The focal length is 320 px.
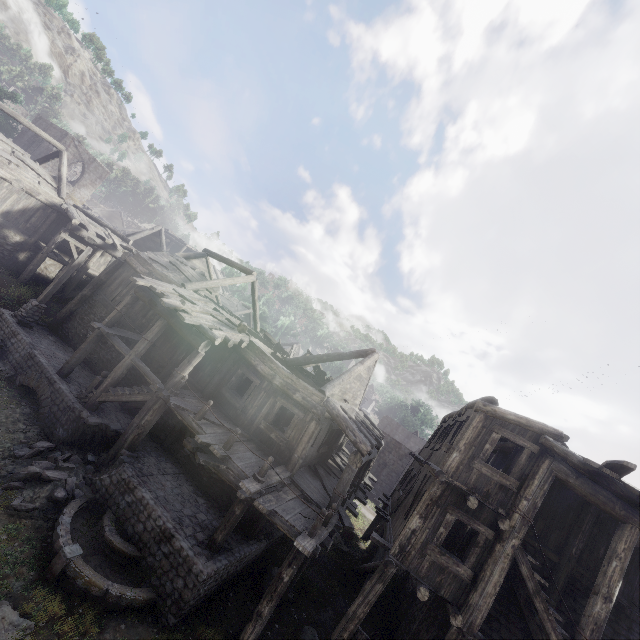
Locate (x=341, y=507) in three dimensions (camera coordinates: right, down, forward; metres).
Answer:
(0.84, 7.31, 12.47)

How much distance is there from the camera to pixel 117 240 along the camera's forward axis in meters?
23.9

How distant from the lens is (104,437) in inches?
488

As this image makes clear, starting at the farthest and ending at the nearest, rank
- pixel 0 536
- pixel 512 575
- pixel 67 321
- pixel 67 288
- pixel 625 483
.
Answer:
pixel 67 288
pixel 67 321
pixel 512 575
pixel 625 483
pixel 0 536

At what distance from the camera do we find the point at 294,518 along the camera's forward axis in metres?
9.58

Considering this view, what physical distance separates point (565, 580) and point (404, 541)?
17.8 ft

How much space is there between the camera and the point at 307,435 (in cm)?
1210

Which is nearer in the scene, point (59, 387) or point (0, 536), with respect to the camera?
point (0, 536)

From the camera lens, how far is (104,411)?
1304 centimetres

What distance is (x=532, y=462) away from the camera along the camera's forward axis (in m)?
9.68

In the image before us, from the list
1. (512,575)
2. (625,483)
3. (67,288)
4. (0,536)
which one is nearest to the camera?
(0,536)

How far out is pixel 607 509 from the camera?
28.8ft

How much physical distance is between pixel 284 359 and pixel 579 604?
47.0 ft

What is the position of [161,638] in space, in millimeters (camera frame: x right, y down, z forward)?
(-3935, 7908, 7945)

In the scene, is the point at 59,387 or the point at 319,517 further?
the point at 59,387

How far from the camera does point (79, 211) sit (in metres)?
21.9

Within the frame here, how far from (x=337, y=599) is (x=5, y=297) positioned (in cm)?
2273

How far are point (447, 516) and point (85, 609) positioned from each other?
9.58m

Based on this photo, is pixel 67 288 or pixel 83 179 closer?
pixel 67 288

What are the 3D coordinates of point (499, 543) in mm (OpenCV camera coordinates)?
(5040, 6275, 8984)

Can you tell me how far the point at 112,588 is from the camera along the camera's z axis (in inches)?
313

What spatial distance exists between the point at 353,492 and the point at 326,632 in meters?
4.66

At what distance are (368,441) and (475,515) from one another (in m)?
4.99
